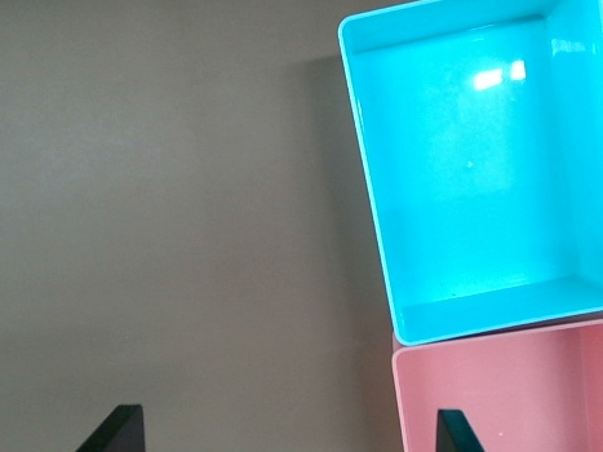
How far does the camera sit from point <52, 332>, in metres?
0.620m.
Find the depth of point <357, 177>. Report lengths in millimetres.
573mm.
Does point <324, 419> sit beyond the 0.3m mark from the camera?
Yep.
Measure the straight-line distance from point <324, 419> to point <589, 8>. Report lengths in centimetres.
52.3cm.
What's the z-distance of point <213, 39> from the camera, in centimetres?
57.3cm.
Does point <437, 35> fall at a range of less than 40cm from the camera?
Nope.
